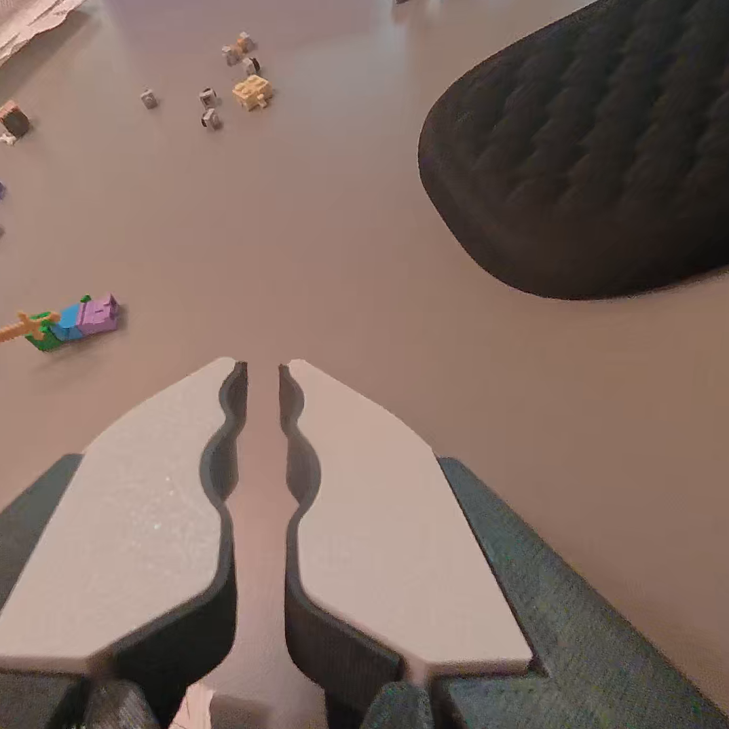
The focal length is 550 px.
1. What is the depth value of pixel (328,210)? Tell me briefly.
That's 0.248 m.
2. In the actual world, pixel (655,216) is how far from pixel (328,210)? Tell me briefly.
Roughly 0.122 m in a straight line.
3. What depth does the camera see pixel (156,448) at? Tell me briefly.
Maybe 0.089 m.
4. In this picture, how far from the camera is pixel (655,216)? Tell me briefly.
Pixel (655,216) sits about 0.186 m away.
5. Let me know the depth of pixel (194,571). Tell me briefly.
0.068 m from the camera.
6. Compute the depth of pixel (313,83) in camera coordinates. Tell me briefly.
Somewhere near 0.303 m.
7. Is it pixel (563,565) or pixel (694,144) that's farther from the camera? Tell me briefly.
Pixel (694,144) is the farther one.
